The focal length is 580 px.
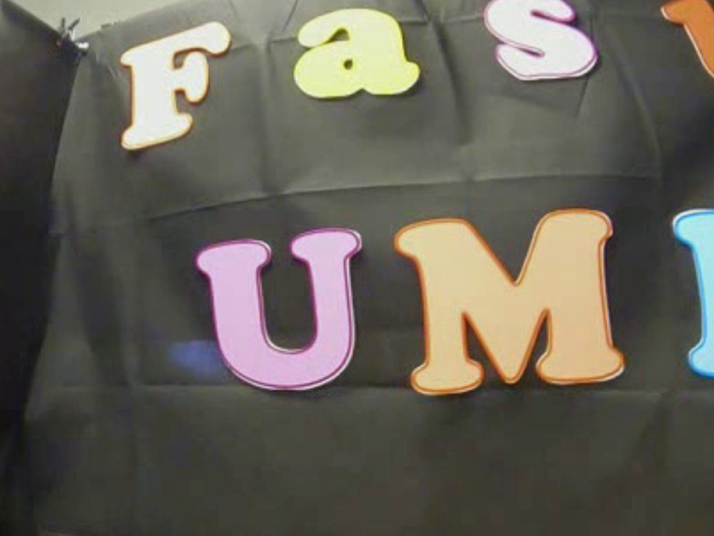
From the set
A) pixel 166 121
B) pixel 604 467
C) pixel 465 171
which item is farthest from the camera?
pixel 166 121

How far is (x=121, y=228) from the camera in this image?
3.435 feet

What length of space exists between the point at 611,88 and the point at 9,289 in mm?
1192

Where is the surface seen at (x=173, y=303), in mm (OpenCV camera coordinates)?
(-330, 69, 981)

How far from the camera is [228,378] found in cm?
92.4

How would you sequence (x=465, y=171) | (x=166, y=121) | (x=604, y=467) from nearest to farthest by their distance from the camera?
(x=604, y=467)
(x=465, y=171)
(x=166, y=121)

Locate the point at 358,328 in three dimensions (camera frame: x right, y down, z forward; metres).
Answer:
(0.003, 0.109, 0.903)

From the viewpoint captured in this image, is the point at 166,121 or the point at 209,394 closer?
the point at 209,394

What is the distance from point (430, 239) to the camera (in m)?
0.904

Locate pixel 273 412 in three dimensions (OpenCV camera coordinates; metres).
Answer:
(-0.135, 0.270, 0.897)

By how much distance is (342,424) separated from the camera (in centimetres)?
87.3

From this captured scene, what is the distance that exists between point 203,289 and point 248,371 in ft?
0.614

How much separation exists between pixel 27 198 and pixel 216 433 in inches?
25.65

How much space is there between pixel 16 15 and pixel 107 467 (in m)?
1.146

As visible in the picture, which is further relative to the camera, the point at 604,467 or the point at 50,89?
the point at 50,89

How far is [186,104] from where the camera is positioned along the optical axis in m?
1.091

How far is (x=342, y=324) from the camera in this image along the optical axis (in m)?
0.911

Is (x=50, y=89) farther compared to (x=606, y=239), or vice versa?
(x=50, y=89)

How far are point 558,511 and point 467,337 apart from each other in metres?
0.349

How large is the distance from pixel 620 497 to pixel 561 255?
17.30 inches

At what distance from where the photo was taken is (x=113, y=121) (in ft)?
3.640

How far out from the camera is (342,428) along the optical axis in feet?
2.860

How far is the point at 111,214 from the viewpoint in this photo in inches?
41.65
